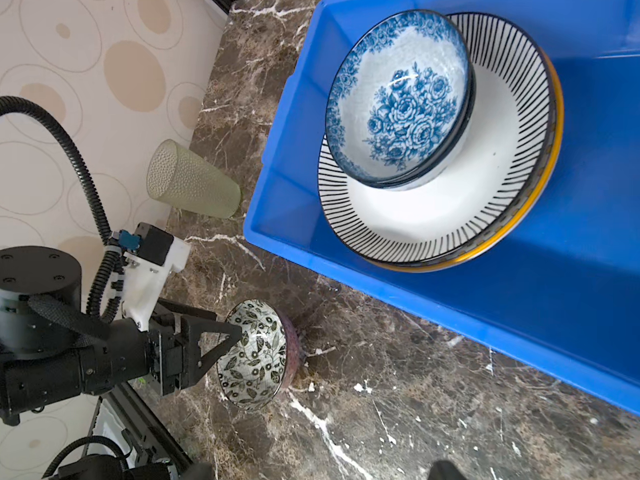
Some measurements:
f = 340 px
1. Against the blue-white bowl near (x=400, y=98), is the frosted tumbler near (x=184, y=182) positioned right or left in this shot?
left
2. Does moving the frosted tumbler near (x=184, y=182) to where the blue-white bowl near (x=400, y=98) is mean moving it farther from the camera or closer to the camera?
closer
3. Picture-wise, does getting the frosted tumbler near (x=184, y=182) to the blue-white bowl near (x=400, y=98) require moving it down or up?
up
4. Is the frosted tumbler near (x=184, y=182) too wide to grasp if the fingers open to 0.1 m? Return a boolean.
false
